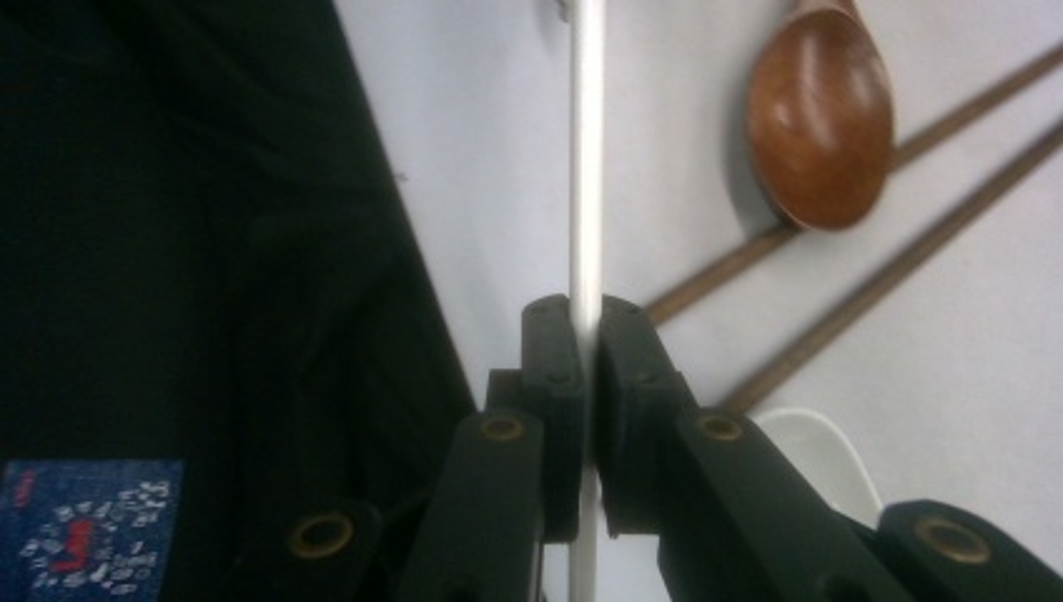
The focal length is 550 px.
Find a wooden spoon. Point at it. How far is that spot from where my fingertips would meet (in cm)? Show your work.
Where the fingertips would meet: pixel (573, 343), depth ~ 11.2 cm
Wooden spoon: pixel (821, 101), depth ~ 14.4 cm
Forward = object depth - fingertip depth = 14.4 - 11.2 = 3.2 cm
Right of the fingertips ~ 6.9 cm
Down from the fingertips ~ -6.2 cm
Straight-line distance = sqrt(forward**2 + right**2 + down**2) = sqrt(3.2**2 + 6.9**2 + (-6.2)**2) = 9.8 cm
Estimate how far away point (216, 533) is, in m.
0.177
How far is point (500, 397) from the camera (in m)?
0.082
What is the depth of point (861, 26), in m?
0.148
